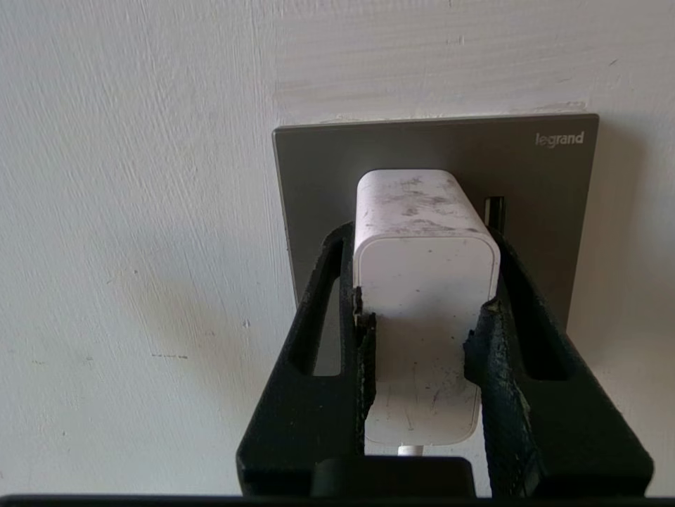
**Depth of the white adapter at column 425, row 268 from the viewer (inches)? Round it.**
I'd estimate 4 inches.

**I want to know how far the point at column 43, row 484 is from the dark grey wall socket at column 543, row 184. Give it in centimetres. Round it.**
They're about 24 centimetres apart.

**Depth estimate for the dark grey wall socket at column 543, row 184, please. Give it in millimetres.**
The depth is 129 millimetres.

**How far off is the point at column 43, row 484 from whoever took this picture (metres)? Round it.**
About 0.21 metres.

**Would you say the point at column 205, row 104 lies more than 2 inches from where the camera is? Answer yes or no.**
yes

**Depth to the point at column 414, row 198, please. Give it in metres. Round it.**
Looks like 0.11 metres.

